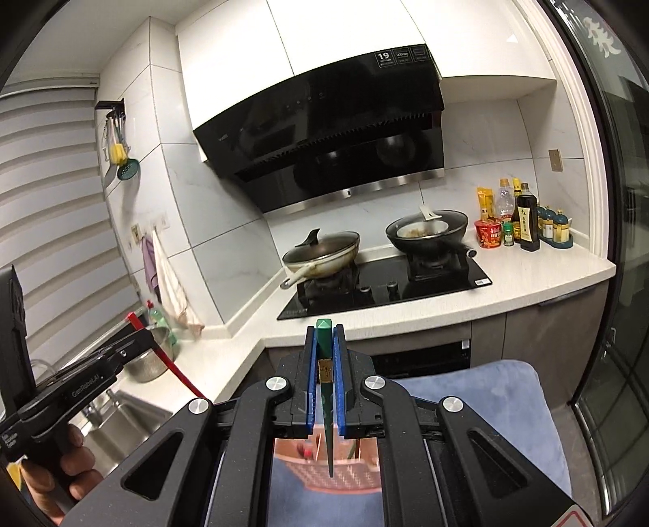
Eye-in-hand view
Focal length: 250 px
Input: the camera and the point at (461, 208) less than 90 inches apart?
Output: yes
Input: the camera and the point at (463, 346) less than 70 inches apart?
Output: yes
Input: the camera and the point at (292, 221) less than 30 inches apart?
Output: no
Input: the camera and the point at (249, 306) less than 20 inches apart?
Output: no
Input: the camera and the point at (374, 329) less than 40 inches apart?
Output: yes
